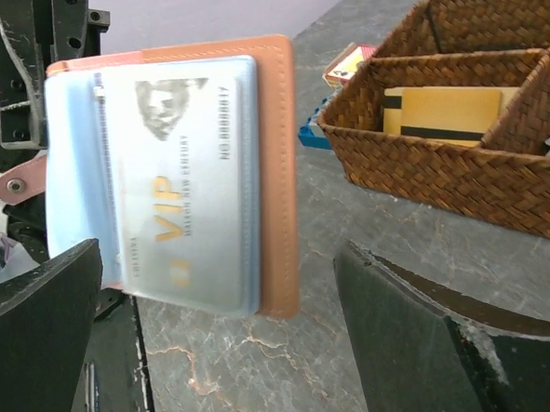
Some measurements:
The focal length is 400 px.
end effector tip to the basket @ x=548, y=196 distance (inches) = 8
